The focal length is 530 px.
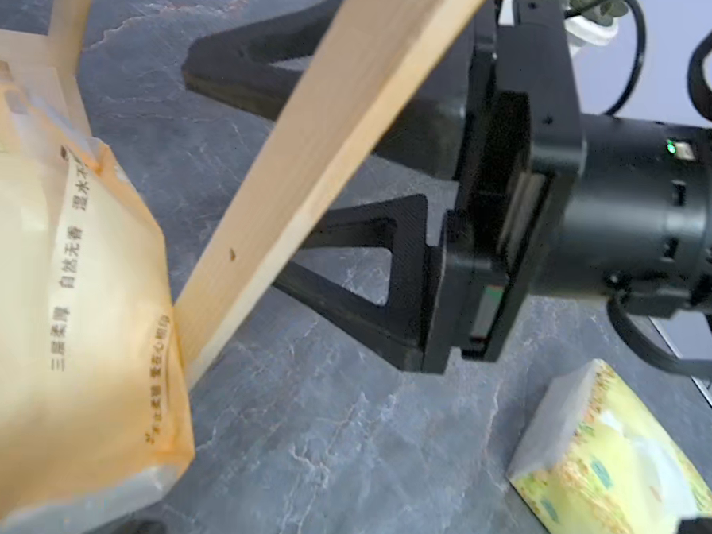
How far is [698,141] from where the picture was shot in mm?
140

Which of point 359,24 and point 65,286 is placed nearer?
point 359,24

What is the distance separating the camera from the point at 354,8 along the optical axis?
0.098 metres

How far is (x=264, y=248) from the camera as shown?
0.442ft

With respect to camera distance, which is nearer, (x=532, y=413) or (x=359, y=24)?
(x=359, y=24)

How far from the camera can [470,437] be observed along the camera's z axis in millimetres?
306

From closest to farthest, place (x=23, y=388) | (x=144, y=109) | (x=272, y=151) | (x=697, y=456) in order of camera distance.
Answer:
1. (x=272, y=151)
2. (x=23, y=388)
3. (x=144, y=109)
4. (x=697, y=456)

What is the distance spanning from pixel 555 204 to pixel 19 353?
14.1 cm

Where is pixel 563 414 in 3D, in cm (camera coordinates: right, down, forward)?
(12.1, 8.0, 30.4)

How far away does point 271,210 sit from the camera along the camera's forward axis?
0.426 ft

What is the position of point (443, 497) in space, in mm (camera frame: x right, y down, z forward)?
(46, 111, 278)

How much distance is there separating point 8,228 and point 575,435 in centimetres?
27.0

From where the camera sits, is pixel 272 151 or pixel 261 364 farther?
pixel 261 364

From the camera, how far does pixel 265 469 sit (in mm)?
242

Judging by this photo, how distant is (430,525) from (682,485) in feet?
0.516

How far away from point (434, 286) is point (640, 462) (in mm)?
207

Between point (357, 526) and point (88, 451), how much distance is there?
0.131m

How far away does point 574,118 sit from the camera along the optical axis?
0.391ft

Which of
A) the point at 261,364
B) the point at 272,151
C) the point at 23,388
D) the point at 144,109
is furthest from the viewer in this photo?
the point at 144,109

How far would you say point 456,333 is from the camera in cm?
17.2

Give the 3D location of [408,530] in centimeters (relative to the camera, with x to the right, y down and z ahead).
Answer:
(2.7, 11.8, 26.1)

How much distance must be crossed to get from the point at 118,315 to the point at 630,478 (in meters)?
0.268

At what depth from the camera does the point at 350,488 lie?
0.257 meters
